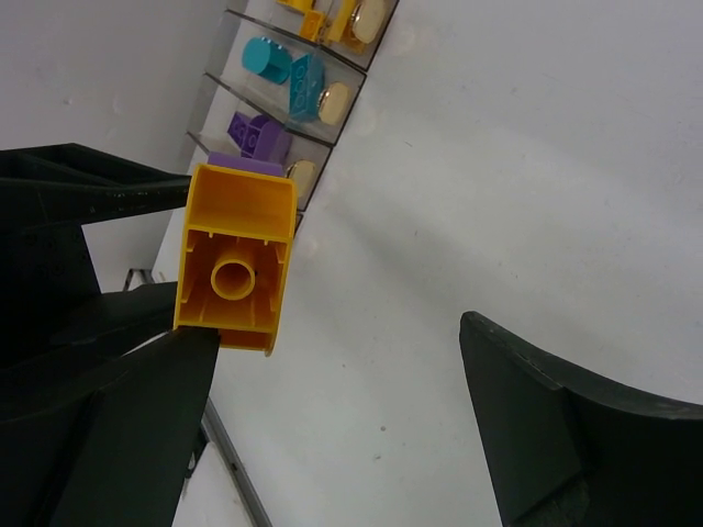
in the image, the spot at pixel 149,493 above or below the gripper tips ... Below
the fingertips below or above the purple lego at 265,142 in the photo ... Below
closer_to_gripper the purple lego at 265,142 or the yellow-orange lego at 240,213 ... The yellow-orange lego
